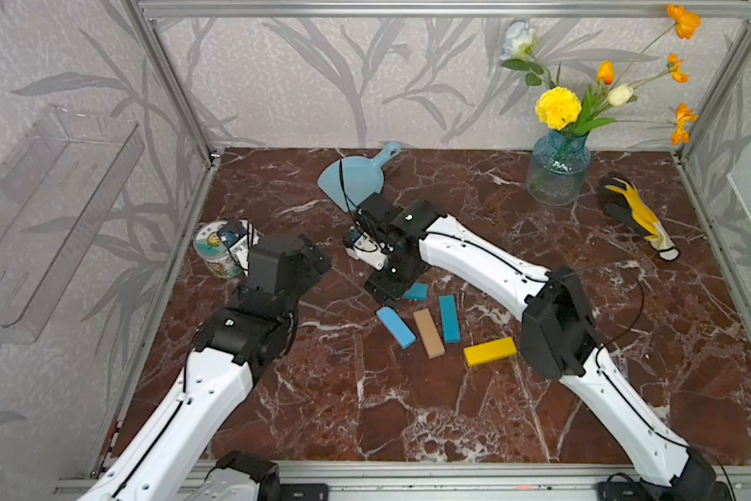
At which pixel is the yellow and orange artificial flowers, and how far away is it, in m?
(571, 98), 0.892 m
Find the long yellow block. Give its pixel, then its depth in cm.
(476, 353), 91.1 cm
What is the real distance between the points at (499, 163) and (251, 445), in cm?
78.2
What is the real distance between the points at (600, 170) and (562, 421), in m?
0.60
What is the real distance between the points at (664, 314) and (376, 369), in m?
0.56
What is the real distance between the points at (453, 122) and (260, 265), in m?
0.72
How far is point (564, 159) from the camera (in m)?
1.04
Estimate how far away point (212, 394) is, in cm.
49.6
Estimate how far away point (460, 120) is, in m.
1.21
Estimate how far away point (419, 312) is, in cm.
95.9
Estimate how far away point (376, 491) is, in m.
0.78
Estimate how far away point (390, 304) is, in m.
0.87
